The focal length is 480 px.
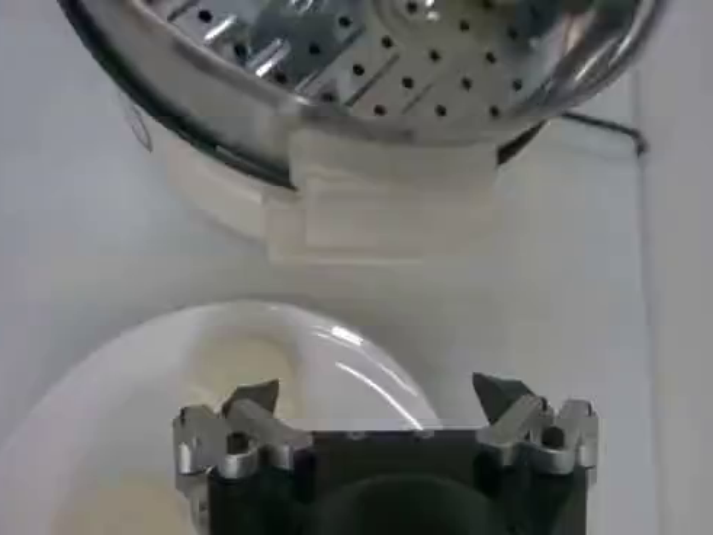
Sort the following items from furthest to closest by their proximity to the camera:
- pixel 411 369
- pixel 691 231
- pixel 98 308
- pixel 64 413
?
1. pixel 691 231
2. pixel 411 369
3. pixel 98 308
4. pixel 64 413

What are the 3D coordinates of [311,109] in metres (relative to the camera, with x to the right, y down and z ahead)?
(-0.015, -0.052, 0.157)

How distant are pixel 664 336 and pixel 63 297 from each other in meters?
0.502

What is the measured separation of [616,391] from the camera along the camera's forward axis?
41.9 cm

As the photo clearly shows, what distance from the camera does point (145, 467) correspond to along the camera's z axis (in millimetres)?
307

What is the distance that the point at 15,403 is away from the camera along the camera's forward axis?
0.301 metres

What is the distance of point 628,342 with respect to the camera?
43.1 cm

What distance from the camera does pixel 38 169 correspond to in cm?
33.3

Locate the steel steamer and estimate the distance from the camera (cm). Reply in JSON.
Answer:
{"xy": [368, 73], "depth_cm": 24.4}

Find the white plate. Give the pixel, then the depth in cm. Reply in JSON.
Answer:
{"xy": [148, 393], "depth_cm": 31.0}

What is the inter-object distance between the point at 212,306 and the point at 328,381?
98 millimetres

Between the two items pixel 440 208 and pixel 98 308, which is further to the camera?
pixel 98 308

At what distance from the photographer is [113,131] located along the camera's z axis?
35.2 cm

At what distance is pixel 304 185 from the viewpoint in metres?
0.175

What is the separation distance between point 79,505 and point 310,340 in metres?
0.177

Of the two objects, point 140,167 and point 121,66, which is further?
point 140,167

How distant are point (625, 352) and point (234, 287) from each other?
35.0 cm

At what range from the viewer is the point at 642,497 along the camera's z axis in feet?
1.335

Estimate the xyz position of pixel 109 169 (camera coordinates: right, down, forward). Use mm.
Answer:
(-181, -72, 345)
